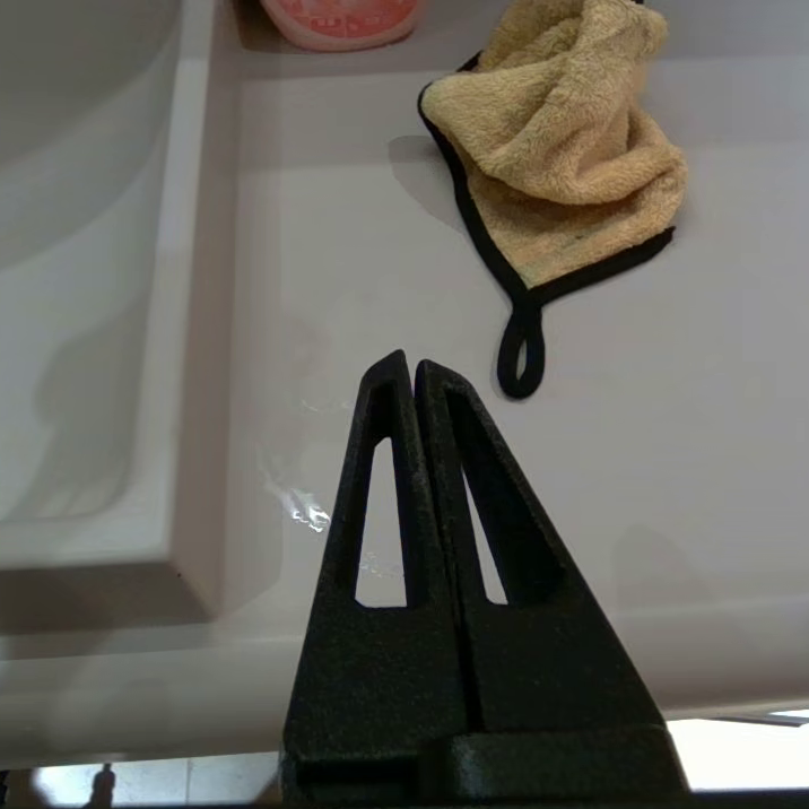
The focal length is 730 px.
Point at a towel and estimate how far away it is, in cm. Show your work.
Location: (562, 148)
Edge pixels: (462, 215), (681, 150)
Size in pixels = sqrt((681 - 462)**2 + (215 - 150)**2) = 228 px
Actual size ~ 10.4 cm
Distance = focal length * actual size / size in pixels = 730 * 10.4 / 228 = 33.3 cm
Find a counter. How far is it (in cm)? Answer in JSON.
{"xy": [768, 452], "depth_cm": 28.7}
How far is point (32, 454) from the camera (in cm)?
31.1
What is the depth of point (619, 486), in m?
0.282
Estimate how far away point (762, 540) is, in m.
0.269
